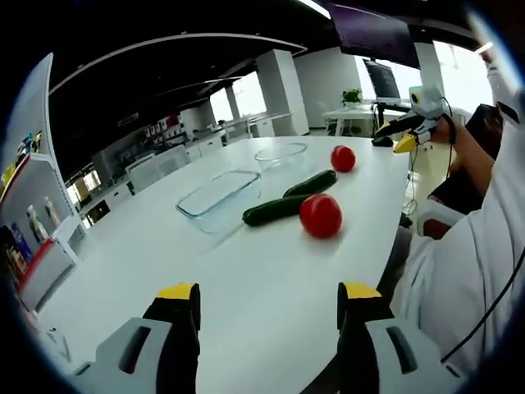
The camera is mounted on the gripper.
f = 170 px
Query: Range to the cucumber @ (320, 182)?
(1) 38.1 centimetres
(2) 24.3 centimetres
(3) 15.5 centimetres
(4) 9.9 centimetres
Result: 1
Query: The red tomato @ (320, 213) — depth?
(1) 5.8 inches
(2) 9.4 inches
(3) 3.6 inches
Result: 2
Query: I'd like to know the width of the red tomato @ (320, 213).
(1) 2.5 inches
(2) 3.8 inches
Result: 1
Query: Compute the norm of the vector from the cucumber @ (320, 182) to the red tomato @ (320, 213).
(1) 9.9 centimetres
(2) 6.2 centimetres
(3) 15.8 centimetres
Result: 3
